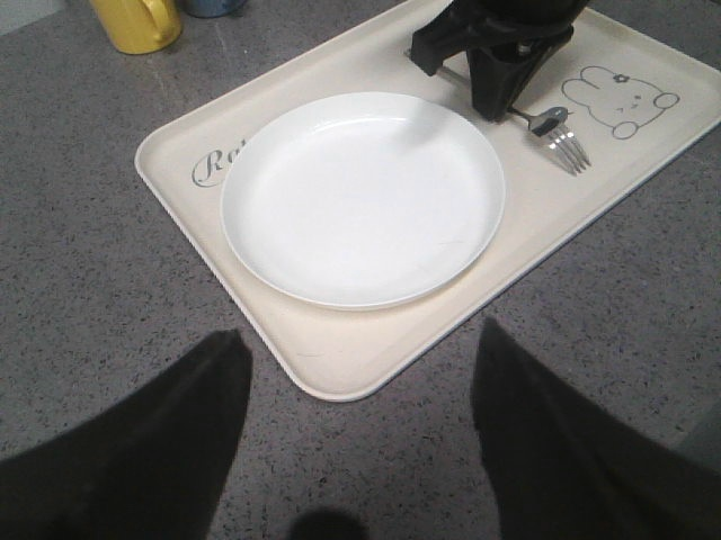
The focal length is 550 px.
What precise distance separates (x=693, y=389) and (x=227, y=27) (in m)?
0.476

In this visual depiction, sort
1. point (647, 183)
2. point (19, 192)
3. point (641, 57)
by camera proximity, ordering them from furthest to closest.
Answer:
point (641, 57) → point (19, 192) → point (647, 183)

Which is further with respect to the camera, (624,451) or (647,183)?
(647,183)

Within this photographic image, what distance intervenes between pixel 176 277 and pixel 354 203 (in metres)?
0.126

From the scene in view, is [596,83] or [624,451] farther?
[596,83]

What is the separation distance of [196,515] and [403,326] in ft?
0.763

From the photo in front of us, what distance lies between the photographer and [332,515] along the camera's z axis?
10.39 inches

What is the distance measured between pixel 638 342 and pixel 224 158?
0.988ft

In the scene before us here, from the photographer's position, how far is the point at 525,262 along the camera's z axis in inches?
13.27

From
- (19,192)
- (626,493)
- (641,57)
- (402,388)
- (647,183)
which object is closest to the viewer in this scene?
(626,493)

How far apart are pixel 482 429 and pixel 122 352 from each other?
0.887 feet

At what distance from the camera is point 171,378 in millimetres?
93

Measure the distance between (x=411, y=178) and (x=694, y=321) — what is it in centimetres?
18.9

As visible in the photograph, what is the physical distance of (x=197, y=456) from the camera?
9.2 centimetres

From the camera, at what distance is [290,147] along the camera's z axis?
16.05 inches

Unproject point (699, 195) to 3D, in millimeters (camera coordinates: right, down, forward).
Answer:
(217, -32, 358)

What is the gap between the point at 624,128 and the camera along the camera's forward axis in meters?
0.398

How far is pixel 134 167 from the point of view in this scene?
16.56 inches

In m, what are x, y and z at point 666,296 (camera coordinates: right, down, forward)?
(0.174, 0.029, 0.318)

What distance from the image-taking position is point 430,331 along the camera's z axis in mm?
315

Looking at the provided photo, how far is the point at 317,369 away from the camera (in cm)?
30.7

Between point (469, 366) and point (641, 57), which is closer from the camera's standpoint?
point (469, 366)

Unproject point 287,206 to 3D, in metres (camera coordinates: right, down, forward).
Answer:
(-0.051, -0.027, 0.379)
